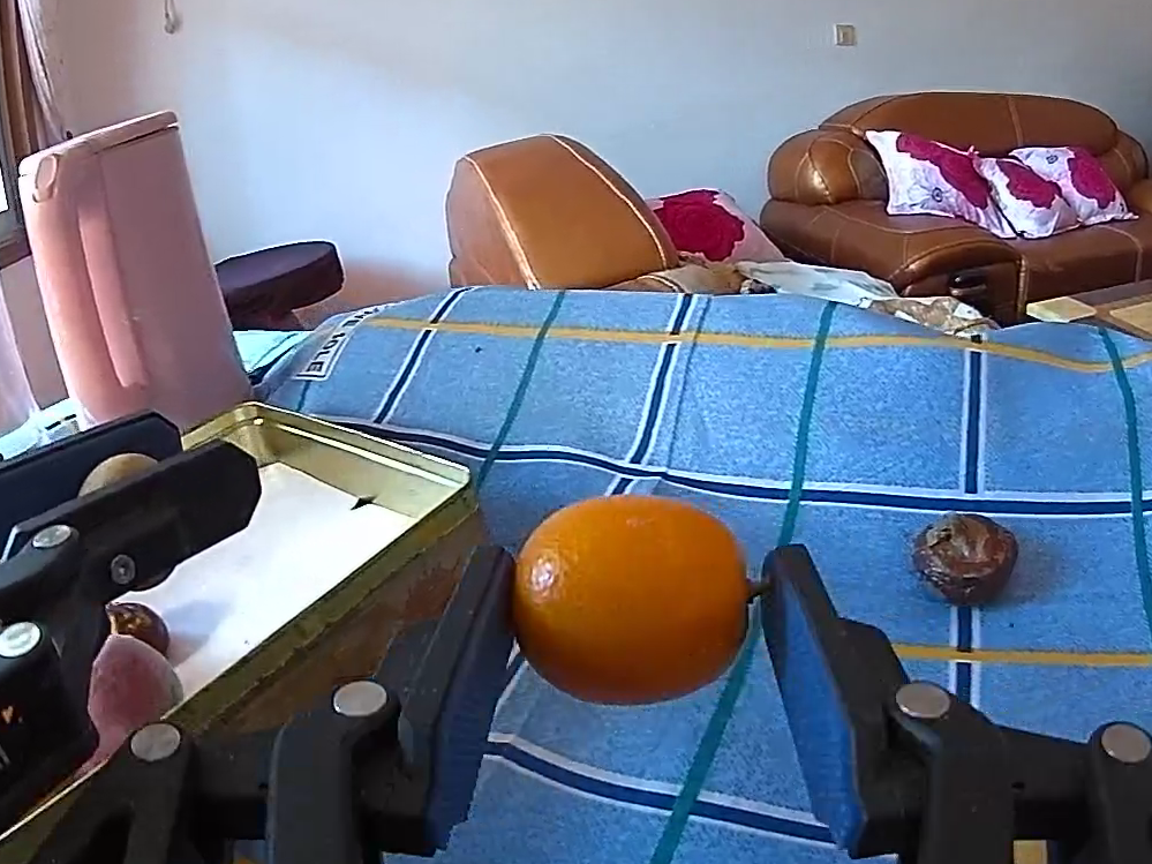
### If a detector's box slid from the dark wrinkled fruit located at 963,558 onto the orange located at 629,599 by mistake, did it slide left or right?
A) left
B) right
A)

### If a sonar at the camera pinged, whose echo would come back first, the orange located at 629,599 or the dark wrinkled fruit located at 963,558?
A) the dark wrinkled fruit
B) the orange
B)

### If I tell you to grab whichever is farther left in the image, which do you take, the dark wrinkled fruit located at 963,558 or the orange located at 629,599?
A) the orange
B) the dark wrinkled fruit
A)

